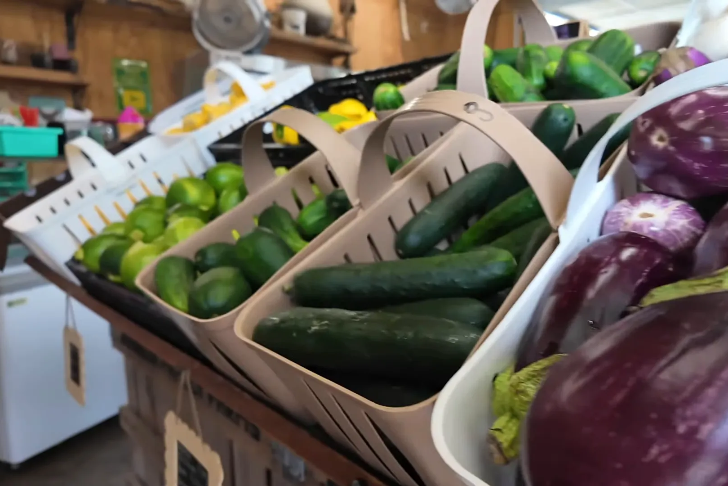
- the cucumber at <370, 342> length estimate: 7.1 inches.
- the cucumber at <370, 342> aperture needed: 2.0 inches.
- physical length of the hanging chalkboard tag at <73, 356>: 7.0 inches.
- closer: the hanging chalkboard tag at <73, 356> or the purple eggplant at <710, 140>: The purple eggplant.
